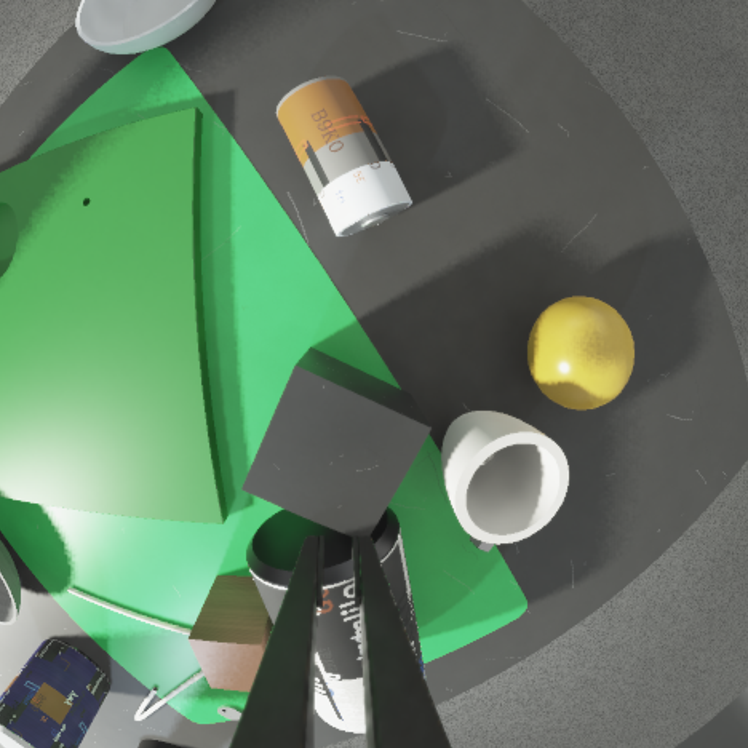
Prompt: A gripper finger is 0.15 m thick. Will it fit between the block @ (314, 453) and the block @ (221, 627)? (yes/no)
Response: No

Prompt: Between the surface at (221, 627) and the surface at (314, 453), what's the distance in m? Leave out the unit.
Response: 0.11

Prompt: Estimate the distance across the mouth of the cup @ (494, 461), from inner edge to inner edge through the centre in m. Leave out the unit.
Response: 0.04

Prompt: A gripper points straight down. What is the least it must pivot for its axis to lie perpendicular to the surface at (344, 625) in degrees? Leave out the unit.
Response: 10

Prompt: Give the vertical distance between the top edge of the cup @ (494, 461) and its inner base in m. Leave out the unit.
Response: 0.05

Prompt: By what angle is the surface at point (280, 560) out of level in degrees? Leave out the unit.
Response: 90

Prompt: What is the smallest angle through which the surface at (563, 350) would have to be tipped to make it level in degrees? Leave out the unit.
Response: 51

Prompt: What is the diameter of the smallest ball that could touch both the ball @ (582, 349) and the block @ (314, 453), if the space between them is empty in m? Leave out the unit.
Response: 0.05

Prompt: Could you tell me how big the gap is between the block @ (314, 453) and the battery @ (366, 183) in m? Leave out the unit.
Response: 0.05

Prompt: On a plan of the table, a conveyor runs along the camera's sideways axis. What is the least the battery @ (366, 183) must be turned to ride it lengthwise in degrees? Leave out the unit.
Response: 66

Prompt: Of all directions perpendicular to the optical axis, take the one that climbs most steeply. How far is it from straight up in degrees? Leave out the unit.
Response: 79

